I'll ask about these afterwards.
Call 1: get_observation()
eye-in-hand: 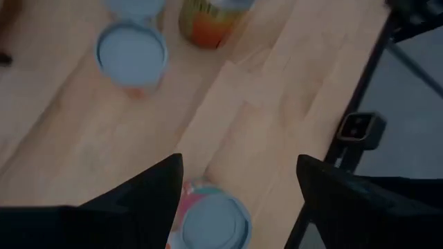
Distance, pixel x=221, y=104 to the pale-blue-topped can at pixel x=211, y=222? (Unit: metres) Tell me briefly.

My estimate is 0.143 meters.

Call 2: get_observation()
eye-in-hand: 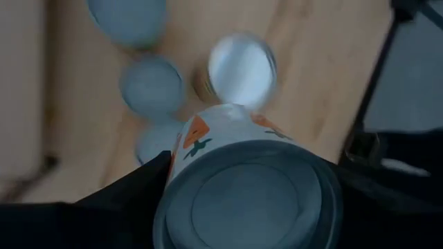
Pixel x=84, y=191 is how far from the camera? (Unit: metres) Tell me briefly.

Around 0.264 meters.

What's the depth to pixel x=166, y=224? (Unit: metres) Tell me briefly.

0.078 meters, roughly.

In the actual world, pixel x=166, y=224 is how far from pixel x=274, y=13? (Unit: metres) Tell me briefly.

Around 0.313 meters, point to point.

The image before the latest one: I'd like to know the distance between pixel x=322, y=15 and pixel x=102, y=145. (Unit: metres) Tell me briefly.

Roughly 0.354 meters.

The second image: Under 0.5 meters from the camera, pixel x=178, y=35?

Yes.

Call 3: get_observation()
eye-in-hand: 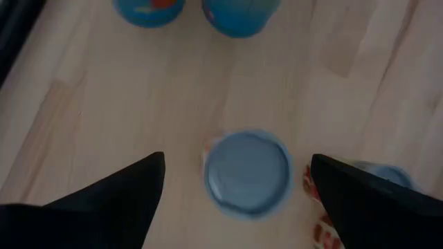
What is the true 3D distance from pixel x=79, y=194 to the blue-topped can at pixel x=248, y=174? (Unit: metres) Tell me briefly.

Close to 0.113 meters.

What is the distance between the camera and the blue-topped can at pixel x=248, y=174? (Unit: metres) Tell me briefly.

About 0.159 meters from the camera.

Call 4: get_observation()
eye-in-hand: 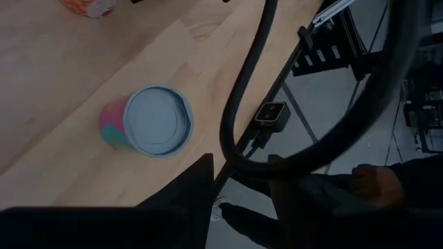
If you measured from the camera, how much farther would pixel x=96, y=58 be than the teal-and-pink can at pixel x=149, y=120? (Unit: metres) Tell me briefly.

0.046 meters.

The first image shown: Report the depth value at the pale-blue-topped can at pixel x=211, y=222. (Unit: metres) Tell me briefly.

It's 0.197 meters away.

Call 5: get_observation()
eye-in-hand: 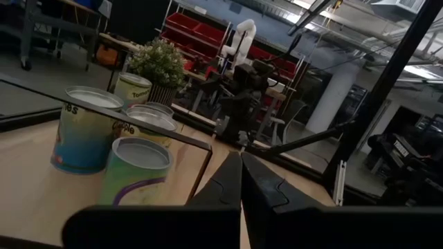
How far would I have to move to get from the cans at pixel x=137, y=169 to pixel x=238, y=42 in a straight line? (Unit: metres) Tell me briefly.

That's roughly 2.894 meters.

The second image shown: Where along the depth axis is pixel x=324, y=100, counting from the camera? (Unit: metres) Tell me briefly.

It's 0.350 meters away.

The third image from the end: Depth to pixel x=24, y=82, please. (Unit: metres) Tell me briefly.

Maybe 0.218 meters.

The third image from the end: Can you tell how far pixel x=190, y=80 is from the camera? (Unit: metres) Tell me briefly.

0.244 meters or so.

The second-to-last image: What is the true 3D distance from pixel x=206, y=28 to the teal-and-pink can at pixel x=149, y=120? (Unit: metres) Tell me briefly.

My estimate is 0.203 meters.

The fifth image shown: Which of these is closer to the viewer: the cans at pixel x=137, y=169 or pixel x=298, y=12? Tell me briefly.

The cans at pixel x=137, y=169 is closest.

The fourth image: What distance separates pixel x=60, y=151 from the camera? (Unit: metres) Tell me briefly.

Depth: 0.214 meters.

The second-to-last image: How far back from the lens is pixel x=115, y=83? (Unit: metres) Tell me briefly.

Its depth is about 0.247 meters.

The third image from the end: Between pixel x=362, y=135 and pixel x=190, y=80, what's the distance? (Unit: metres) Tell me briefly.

They're about 0.227 meters apart.

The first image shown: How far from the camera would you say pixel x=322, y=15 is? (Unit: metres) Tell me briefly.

Estimated at 0.338 meters.

